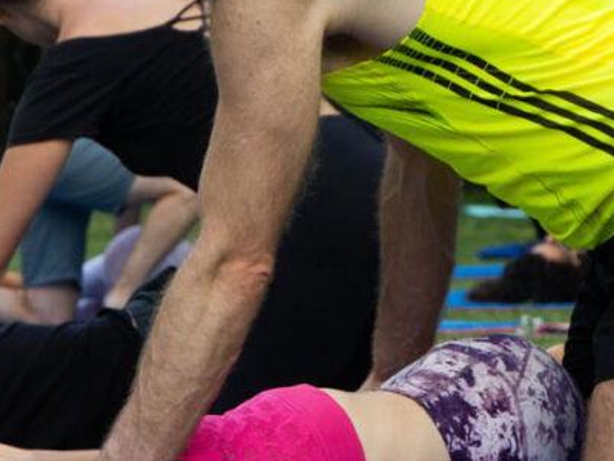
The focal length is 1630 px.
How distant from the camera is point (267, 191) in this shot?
257 centimetres

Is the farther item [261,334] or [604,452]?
[261,334]

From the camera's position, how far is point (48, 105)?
159 inches

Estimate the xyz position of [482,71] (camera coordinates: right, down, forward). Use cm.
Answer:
(30, -27, 280)

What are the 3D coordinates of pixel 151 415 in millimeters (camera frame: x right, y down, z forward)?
(-249, 295, 2608)

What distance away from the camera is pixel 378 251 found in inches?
152

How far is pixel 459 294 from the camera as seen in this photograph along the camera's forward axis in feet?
28.8

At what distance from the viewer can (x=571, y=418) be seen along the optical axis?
10.1ft

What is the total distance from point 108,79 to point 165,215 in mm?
2222

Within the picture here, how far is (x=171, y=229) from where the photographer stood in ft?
20.7

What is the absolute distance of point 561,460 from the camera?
9.94 ft

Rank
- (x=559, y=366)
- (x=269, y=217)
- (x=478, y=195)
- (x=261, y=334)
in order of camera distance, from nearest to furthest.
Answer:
(x=269, y=217)
(x=559, y=366)
(x=261, y=334)
(x=478, y=195)

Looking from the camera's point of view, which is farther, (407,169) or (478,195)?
(478,195)

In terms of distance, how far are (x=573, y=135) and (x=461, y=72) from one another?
24 cm

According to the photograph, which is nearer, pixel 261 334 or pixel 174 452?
pixel 174 452

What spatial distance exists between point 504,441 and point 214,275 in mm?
671

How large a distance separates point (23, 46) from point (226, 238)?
22.2 m

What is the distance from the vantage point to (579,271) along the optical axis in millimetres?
8164

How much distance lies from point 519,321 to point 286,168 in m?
5.08

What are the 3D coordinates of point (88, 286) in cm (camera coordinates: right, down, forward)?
(-96, 25, 714)

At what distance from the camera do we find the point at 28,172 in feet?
12.9

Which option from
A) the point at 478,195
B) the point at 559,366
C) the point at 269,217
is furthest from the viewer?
the point at 478,195

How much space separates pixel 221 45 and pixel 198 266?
353 millimetres
